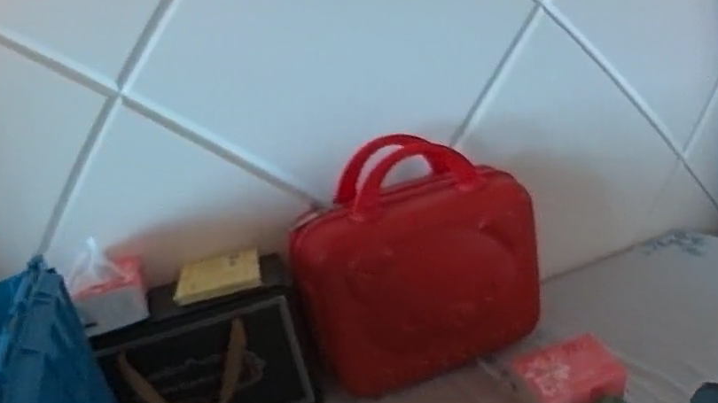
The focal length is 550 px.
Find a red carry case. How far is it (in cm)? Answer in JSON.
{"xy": [414, 275], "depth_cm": 60.1}
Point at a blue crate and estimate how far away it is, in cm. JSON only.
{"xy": [44, 381], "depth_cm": 34.4}
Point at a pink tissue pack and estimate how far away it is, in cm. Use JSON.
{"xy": [569, 377], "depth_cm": 55.7}
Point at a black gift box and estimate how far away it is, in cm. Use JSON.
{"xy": [206, 373], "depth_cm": 63.6}
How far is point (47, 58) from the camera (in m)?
0.569
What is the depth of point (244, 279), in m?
0.639
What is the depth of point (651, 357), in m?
0.615
